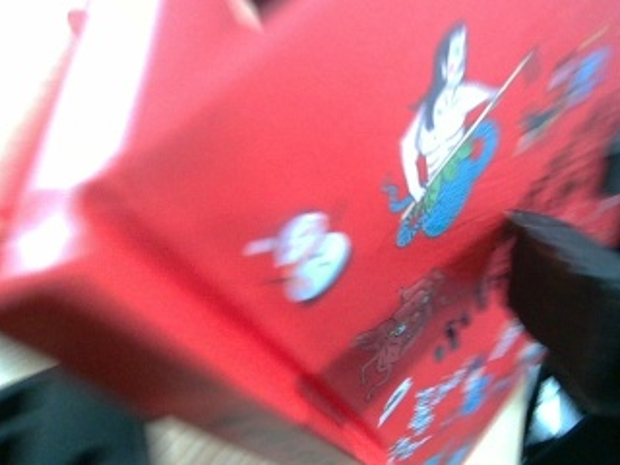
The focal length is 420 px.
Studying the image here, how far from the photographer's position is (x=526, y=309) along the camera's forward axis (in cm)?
8.5

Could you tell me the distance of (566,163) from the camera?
0.108 metres

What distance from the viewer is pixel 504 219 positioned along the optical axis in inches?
3.59

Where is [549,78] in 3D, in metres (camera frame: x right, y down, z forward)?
(0.050, -0.032, 0.084)

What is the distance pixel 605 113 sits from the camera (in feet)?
0.368

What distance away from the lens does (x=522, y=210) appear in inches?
3.70

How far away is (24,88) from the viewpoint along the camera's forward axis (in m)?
0.276

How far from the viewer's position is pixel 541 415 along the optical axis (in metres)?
0.384

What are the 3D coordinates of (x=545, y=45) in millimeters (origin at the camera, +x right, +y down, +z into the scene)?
(46, -37, 80)

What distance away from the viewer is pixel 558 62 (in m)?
0.085

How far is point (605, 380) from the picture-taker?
2.59 inches
